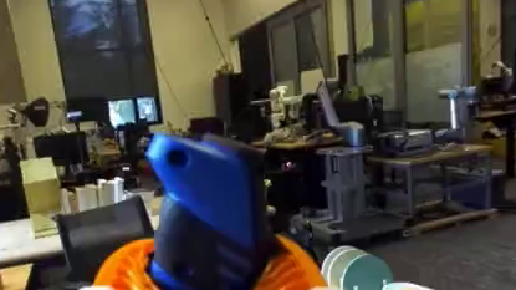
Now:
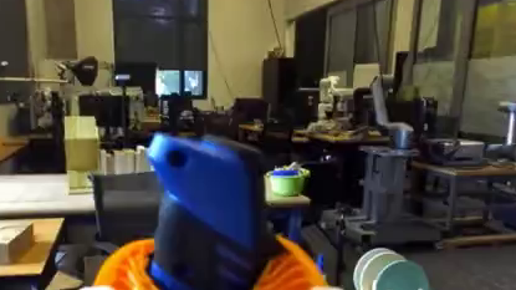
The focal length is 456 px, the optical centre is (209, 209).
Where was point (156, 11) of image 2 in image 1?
[100, 45]
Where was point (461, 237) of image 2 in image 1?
[424, 222]
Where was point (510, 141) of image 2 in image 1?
[454, 125]
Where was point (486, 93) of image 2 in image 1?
[426, 84]
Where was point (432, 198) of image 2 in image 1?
[392, 189]
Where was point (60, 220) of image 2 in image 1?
[29, 266]
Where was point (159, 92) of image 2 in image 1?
[115, 123]
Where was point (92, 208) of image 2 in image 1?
[60, 249]
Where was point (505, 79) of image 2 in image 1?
[441, 68]
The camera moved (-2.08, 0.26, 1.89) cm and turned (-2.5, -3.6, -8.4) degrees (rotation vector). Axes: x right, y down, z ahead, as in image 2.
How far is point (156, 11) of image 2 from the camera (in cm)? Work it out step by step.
Match in image 1: (100, 45)
Lens distortion: small
Corrected for the turn = (100, 45) rotated by (2.5, 3.6, 8.4) degrees = (155, 12)
Disparity in x = 155 - 156 = -1 px, too small to triangulate
Depth ≈ 560.8 cm
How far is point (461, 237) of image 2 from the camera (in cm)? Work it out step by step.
Match in image 1: (424, 222)
Lens distortion: small
Corrected for the turn = (424, 222) rotated by (2.5, 3.6, 8.4) degrees = (457, 237)
Disparity in x = 457 - 461 = -4 px, too small to triangulate
Depth ≈ 378.9 cm
